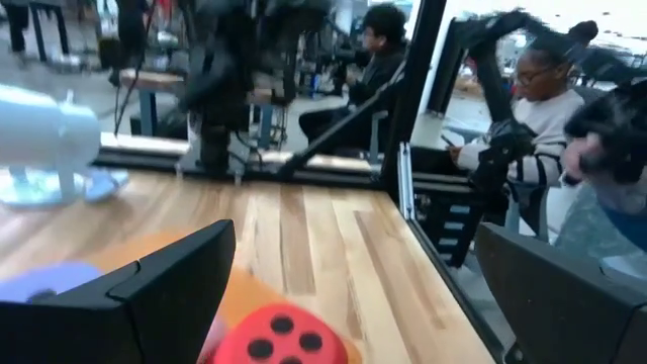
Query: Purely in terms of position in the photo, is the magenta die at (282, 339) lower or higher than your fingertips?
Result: lower
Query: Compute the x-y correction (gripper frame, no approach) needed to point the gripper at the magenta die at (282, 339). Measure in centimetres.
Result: left 4.5 centimetres / down 14.8 centimetres
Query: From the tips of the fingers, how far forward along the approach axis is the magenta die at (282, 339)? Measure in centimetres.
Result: 10.4 centimetres
